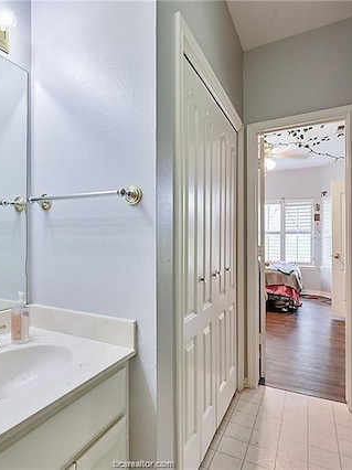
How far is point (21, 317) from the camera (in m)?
1.159
